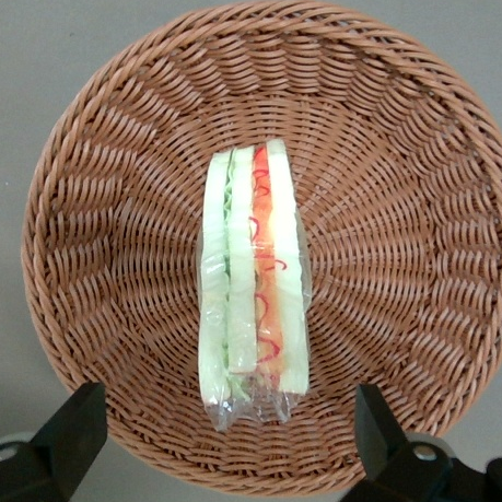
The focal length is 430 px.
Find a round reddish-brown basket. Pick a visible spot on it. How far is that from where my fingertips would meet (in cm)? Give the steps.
Where the fingertips would meet: at (233, 391), depth ≈ 16.3 cm
Round reddish-brown basket: at (411, 205), depth ≈ 27.6 cm
Forward = object depth - fingertip depth = 27.6 - 16.3 = 11.3 cm
Right of the fingertips ≈ 10.8 cm
Down from the fingertips ≈ -8.5 cm
Straight-line distance = √(forward² + right² + down²) = √(11.3² + 10.8² + (-8.5)²) = 17.8 cm
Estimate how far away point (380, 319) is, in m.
0.289
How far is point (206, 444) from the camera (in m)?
0.282
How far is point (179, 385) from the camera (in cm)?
30.2
